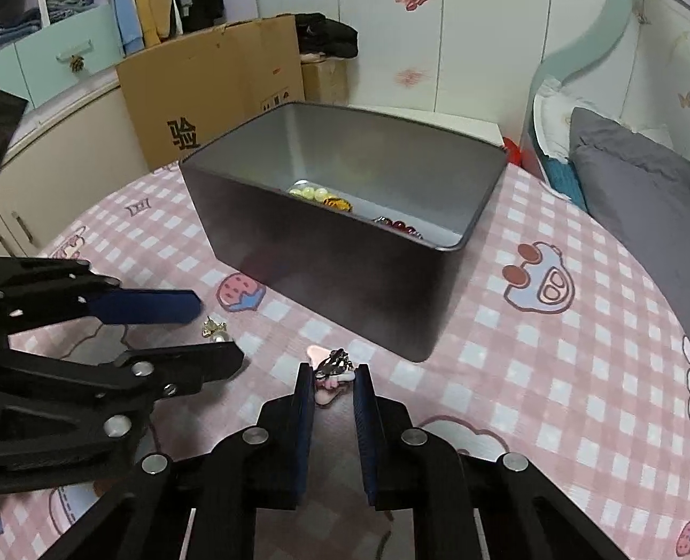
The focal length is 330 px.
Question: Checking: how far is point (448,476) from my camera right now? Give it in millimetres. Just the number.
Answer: 63

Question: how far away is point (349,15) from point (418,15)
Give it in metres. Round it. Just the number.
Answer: 0.26

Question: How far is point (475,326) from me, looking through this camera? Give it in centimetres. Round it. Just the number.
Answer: 15

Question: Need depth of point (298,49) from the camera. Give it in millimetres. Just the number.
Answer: 810

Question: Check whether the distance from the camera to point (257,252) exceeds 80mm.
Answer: Yes.

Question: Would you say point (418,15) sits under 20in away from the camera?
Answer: No.

